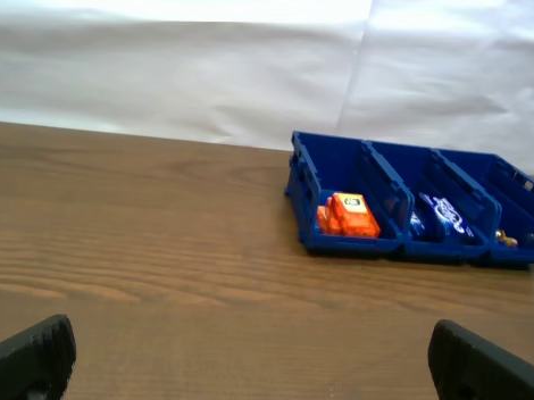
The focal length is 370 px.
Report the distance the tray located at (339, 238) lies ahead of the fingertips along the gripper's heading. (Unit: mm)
255 mm
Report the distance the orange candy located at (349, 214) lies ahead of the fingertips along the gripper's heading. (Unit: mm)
284 mm
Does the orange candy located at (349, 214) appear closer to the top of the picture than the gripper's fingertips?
Yes
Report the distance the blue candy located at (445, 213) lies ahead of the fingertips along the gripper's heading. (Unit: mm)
309 mm
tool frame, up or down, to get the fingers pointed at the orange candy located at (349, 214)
Down
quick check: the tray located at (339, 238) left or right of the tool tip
Right
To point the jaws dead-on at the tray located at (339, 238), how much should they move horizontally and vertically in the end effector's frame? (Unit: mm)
Right by 80 mm, down by 123 mm
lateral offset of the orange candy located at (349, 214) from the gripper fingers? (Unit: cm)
Right by 9.4 cm
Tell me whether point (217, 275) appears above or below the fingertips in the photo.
Above
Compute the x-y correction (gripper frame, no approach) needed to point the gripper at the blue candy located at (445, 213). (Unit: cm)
Right by 20.7 cm, down by 11.8 cm
